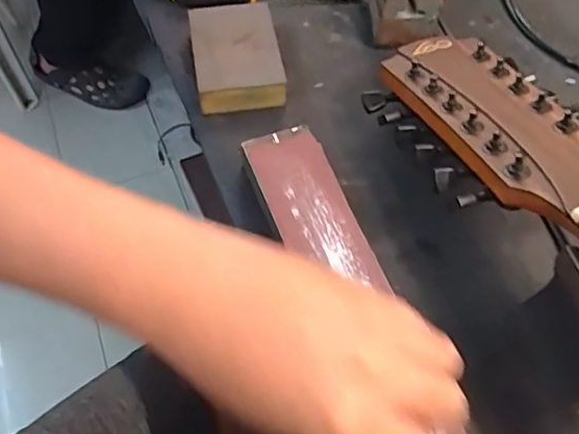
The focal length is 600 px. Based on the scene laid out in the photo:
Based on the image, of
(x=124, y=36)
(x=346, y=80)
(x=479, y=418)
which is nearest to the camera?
(x=479, y=418)

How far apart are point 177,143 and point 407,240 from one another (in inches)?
43.86

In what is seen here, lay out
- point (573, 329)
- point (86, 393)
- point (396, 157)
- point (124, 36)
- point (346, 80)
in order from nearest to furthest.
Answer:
point (573, 329) < point (396, 157) < point (346, 80) < point (86, 393) < point (124, 36)

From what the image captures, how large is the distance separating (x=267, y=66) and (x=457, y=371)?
11.41 inches

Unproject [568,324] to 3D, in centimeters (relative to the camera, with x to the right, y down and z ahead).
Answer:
(16.2, 6.2, 36.2)

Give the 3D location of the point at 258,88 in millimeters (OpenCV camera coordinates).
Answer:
(-24, -101, 469)

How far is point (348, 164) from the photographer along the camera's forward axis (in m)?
0.46

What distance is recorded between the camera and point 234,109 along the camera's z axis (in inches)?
18.86

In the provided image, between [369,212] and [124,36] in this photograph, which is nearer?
[369,212]

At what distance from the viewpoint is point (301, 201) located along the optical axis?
407 mm

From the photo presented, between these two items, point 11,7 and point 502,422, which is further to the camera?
point 11,7

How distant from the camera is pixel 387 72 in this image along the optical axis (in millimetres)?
453

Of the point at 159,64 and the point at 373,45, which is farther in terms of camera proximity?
the point at 159,64

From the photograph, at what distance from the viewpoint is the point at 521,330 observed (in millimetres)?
380

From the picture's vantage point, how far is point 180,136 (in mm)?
1454

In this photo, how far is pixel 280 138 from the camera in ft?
1.44

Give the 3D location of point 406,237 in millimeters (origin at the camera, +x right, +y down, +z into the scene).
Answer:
(80, 14, 420)

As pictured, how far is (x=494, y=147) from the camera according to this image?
36.5 cm

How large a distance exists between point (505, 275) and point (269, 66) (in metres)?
0.24

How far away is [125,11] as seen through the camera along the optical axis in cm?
132.4

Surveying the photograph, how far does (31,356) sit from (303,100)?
1.12 m

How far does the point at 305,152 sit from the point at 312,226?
0.06 meters

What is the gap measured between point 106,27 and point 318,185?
112.2 centimetres
